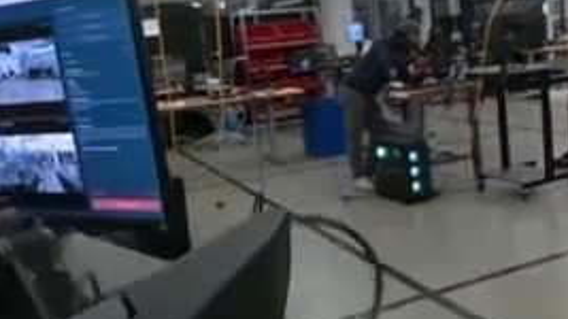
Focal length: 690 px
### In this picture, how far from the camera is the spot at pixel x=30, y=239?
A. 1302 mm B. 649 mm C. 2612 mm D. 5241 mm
B. 649 mm

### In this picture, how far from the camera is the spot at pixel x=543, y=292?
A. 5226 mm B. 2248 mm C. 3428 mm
C. 3428 mm

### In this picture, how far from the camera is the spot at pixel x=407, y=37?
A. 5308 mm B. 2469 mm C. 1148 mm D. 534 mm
A. 5308 mm

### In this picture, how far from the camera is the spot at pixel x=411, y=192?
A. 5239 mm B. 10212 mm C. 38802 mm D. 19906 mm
A. 5239 mm

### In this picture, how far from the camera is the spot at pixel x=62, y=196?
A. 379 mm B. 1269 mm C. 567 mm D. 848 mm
B. 1269 mm

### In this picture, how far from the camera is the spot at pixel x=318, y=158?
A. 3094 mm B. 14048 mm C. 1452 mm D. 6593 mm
D. 6593 mm

